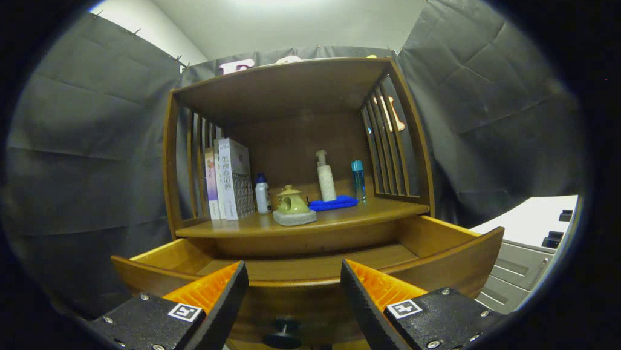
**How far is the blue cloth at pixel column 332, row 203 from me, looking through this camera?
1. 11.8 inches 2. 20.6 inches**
2

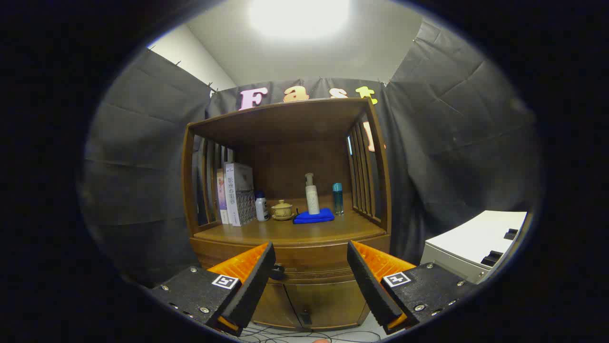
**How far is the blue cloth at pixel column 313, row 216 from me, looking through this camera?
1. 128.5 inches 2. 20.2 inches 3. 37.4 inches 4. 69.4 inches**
2

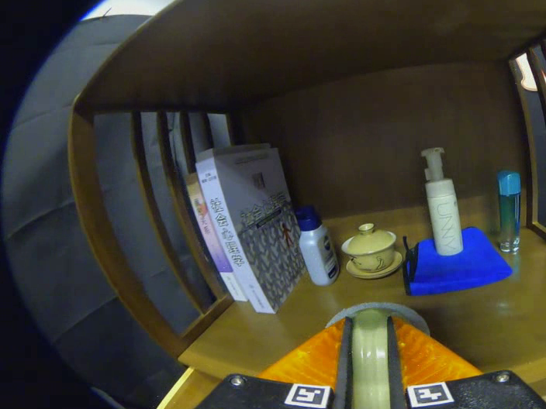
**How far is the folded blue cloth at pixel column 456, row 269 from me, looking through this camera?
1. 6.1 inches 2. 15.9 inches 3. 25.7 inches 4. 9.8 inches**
4

